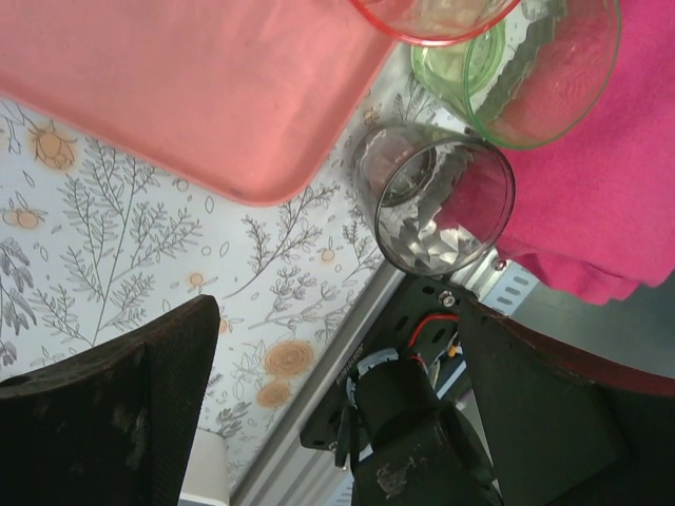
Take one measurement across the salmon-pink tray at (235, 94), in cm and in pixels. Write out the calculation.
Actual size ~ 16.5 cm
Edges: (23, 102), (358, 102)
Size in the image = 358 - 23 = 335 px
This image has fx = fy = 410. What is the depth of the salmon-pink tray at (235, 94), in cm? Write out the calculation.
Distance from the camera = focal length * actual size / size in the image = 410 * 16.5 / 335 = 20.2 cm
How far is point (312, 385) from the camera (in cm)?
35.1
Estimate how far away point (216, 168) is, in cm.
23.5
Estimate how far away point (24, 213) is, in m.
0.225
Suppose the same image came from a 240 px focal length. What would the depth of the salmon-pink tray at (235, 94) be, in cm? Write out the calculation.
Distance from the camera = focal length * actual size / size in the image = 240 * 16.5 / 335 = 11.8 cm
